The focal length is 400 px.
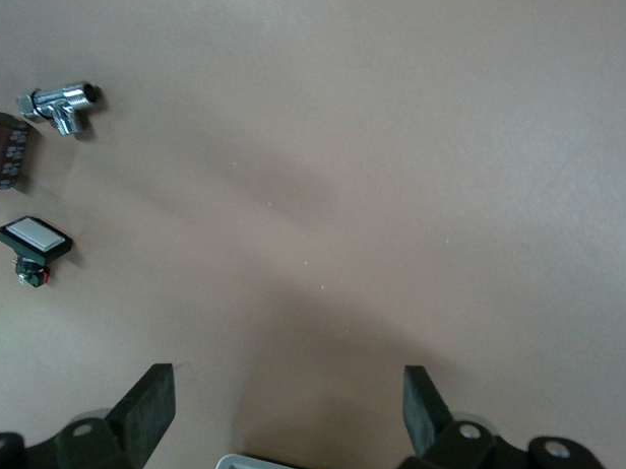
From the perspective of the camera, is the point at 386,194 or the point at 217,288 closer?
the point at 386,194

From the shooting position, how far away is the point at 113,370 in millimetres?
413

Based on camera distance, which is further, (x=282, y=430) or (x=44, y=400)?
(x=44, y=400)

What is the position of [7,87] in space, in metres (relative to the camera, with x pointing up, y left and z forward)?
(0.125, 0.260, 0.334)

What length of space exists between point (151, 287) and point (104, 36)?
21.6 centimetres

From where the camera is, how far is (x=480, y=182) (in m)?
0.29

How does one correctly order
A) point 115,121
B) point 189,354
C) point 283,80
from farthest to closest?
point 189,354, point 115,121, point 283,80

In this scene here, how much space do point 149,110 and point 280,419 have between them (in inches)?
12.38

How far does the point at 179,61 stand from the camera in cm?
30.4

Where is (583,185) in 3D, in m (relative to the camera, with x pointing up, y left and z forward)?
(0.036, -0.196, 0.282)

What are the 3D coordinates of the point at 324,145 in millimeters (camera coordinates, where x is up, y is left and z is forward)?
(68, -9, 305)

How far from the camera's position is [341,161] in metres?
0.31

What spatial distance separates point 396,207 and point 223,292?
17.3 centimetres

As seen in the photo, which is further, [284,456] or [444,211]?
[284,456]

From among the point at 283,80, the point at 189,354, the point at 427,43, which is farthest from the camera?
the point at 189,354

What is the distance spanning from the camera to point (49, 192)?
1.178ft

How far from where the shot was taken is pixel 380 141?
29.7 centimetres

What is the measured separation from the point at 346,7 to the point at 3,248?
1.276ft

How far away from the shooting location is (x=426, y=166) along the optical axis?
0.974 feet

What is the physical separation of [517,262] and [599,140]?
0.333ft

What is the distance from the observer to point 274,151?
31.3cm

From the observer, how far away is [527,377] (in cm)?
33.5

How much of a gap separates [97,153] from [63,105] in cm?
4.5
